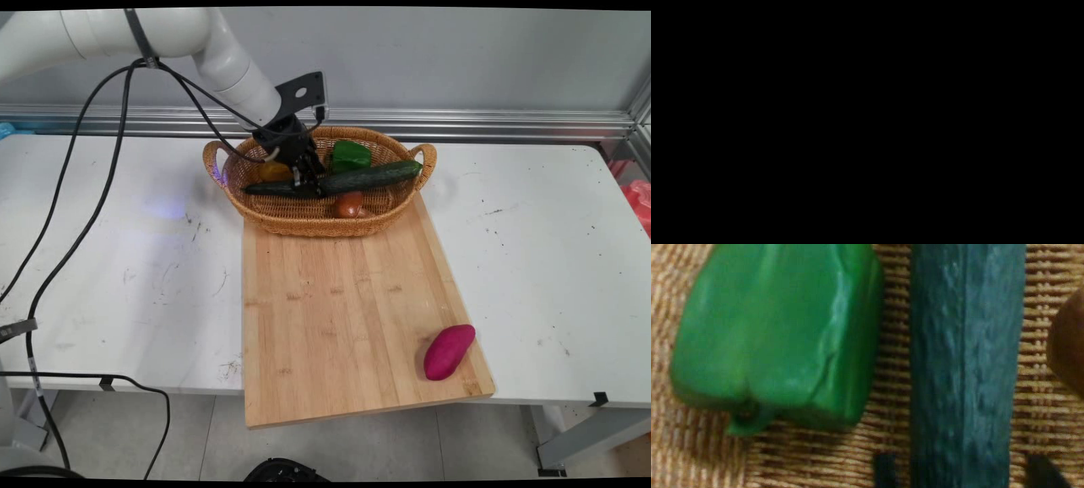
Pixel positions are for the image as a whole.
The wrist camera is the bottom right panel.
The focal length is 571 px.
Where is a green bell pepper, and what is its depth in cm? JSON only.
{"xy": [781, 326], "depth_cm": 20.5}
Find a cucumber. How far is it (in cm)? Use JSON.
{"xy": [969, 341], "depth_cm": 18.1}
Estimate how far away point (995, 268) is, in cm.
18.1
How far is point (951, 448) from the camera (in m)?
0.182
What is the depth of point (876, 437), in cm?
24.3
